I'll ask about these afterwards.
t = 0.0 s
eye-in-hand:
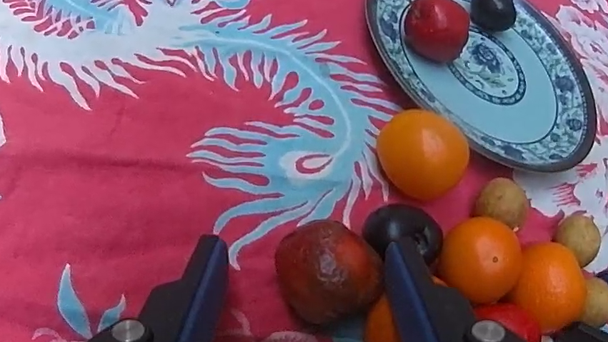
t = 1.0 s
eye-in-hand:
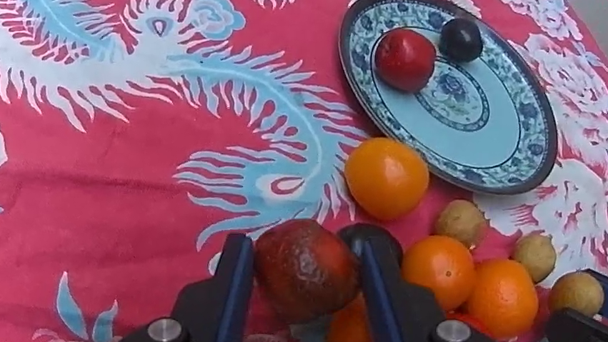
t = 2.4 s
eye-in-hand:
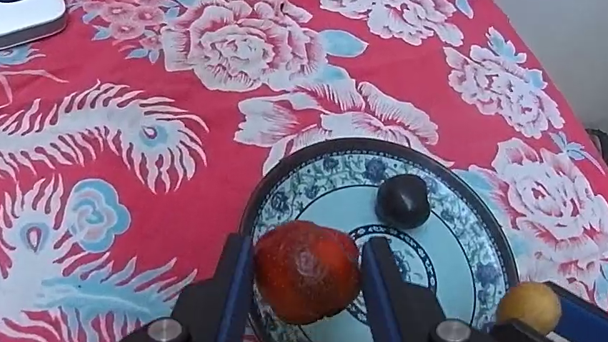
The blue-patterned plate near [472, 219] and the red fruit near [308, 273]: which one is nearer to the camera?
the red fruit
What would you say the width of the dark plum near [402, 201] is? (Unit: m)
approx. 0.027 metres
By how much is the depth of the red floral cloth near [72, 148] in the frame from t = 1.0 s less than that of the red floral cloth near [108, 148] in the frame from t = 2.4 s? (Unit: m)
0.044 metres
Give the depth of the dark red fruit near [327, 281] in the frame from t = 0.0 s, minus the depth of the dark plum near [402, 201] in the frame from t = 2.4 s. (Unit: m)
-0.093 metres
